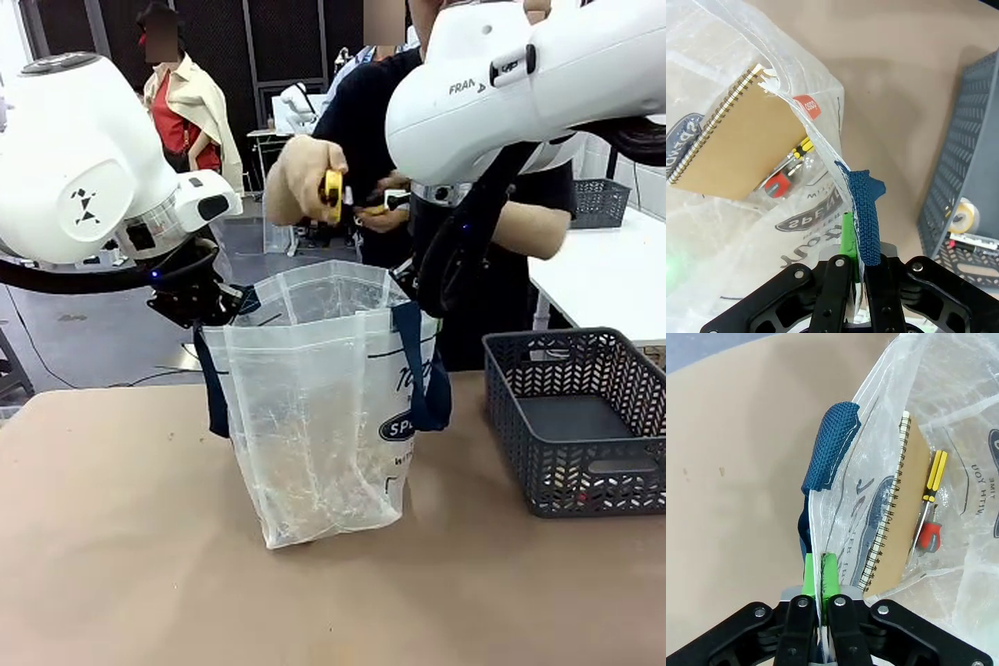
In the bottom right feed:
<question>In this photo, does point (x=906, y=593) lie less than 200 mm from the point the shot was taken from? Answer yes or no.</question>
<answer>no</answer>
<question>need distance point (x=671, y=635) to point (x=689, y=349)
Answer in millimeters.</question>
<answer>1390 mm</answer>
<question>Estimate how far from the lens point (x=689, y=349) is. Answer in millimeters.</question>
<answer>1181 mm</answer>
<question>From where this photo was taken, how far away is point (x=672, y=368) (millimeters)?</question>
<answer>1179 mm</answer>
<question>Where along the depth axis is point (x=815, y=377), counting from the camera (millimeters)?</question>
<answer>389 mm</answer>
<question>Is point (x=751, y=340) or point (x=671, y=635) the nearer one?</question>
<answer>point (x=671, y=635)</answer>
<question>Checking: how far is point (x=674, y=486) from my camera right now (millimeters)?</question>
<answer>372 mm</answer>
